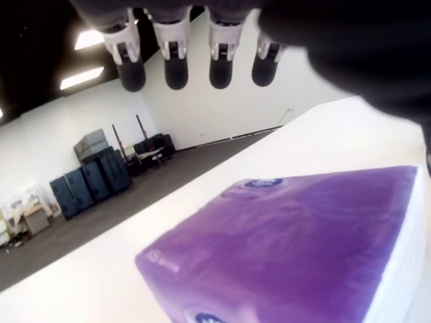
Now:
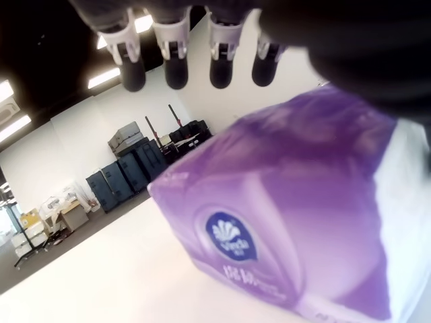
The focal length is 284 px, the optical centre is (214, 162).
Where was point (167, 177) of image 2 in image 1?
[152, 258]
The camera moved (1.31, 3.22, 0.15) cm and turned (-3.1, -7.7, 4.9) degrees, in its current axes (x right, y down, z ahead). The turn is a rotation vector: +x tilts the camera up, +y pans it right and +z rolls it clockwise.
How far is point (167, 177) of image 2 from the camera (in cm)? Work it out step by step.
Same point in image 1: (152, 258)
Lens distortion: too large to triangulate
Depth: about 12.5 cm
